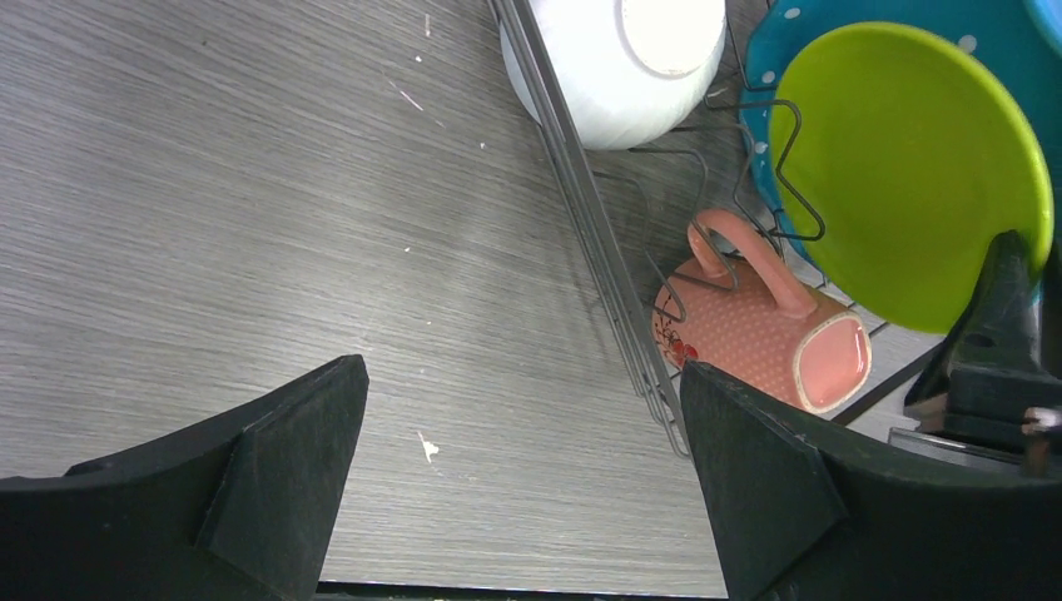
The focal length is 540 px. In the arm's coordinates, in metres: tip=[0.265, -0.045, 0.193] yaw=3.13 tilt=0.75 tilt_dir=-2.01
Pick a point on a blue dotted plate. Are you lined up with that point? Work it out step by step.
Blue dotted plate: at (997, 44)
Going straight down, the gripper lands at: (411, 273)
Offset right in the image ≈ 0.202 m
Offset up in the image ≈ 0.105 m
Image right, in the arm's axes = (cos(yaw), sin(yaw)) = (cos(3.13), sin(3.13)) = (-1.000, 0.012)
Image up, in the arm's axes = (-sin(yaw), cos(yaw)) = (-0.012, -1.000)
Move = offset right × image right + offset up × image up = 0.202 × (-1.000, 0.012) + 0.105 × (-0.012, -1.000) = (-0.203, -0.103) m
Target = tip + move = (0.265, -0.045) + (-0.203, -0.103) = (0.062, -0.148) m
Length of the move = √((-0.203)² + (-0.103)²) = 0.228 m
Lined up (within 0.02 m)? 0.228 ≥ 0.02, so no
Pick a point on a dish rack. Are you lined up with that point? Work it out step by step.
Dish rack: at (705, 122)
Going straight down, the gripper lands at: (411, 273)
Offset right in the image ≈ 0.195 m
Offset up in the image ≈ 0.092 m
Image right, in the arm's axes = (cos(yaw), sin(yaw)) = (cos(3.13), sin(3.13)) = (-1.000, 0.012)
Image up, in the arm's axes = (-sin(yaw), cos(yaw)) = (-0.012, -1.000)
Move = offset right × image right + offset up × image up = 0.195 × (-1.000, 0.012) + 0.092 × (-0.012, -1.000) = (-0.196, -0.090) m
Target = tip + move = (0.265, -0.045) + (-0.196, -0.090) = (0.069, -0.135) m
Length of the move = √((-0.196)² + (-0.090)²) = 0.216 m
Lined up (within 0.02 m)? 0.216 ≥ 0.02, so no
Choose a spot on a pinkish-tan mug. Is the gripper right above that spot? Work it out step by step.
Pinkish-tan mug: at (768, 331)
Going straight down, the gripper lands at: (411, 273)
Offset right in the image ≈ 0.157 m
Offset up in the image ≈ -0.021 m
Image right, in the arm's axes = (cos(yaw), sin(yaw)) = (cos(3.13), sin(3.13)) = (-1.000, 0.012)
Image up, in the arm's axes = (-sin(yaw), cos(yaw)) = (-0.012, -1.000)
Move = offset right × image right + offset up × image up = 0.157 × (-1.000, 0.012) + (-0.021) × (-0.012, -1.000) = (-0.157, 0.023) m
Target = tip + move = (0.265, -0.045) + (-0.157, 0.023) = (0.108, -0.022) m
Length of the move = √((-0.157)² + 0.023²) = 0.159 m
Lined up (within 0.02 m)? 0.159 ≥ 0.02, so no
